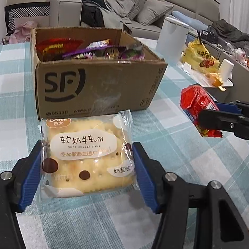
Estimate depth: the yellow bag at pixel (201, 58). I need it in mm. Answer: 1088 millimeters
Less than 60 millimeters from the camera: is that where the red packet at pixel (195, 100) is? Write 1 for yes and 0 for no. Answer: 0
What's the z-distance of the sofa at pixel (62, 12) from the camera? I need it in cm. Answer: 117.9 centimeters
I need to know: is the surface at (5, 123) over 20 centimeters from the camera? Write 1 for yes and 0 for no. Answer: 1
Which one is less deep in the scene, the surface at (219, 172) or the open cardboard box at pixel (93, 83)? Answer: The open cardboard box at pixel (93, 83)
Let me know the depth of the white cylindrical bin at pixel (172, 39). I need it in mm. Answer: 941 millimeters
